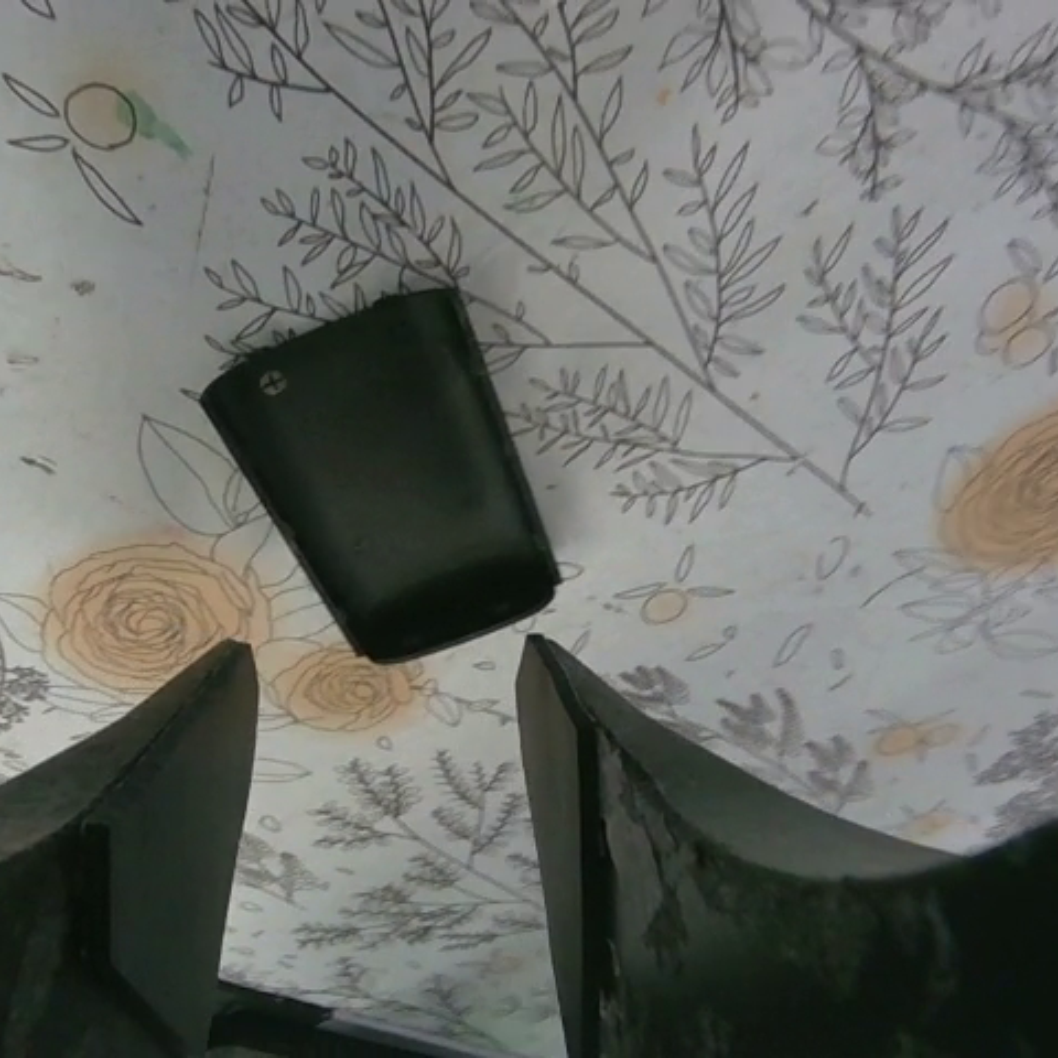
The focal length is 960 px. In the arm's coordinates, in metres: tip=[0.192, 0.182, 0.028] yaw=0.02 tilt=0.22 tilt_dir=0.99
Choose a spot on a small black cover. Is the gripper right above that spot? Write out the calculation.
Small black cover: at (358, 419)
Going straight down, the gripper lands at: (371, 576)
Error right in the picture ≈ -0.001 m
Error up in the picture ≈ 0.031 m
Picture right, in the arm's axes = (cos(yaw), sin(yaw)) = (cos(0.02), sin(0.02)) = (1.000, 0.020)
Picture up, in the arm's axes = (-sin(yaw), cos(yaw)) = (-0.020, 1.000)
Move = error right × picture right + error up × picture up = -0.001 × (1.000, 0.020) + 0.031 × (-0.020, 1.000) = (-0.002, 0.031) m
Goal = tip + move = (0.192, 0.182) + (-0.002, 0.031) = (0.190, 0.213) m
Distance to move = √((-0.002)² + 0.031²) = 0.031 m
Lined up (within 0.02 m)? 0.031 ≥ 0.02, so no
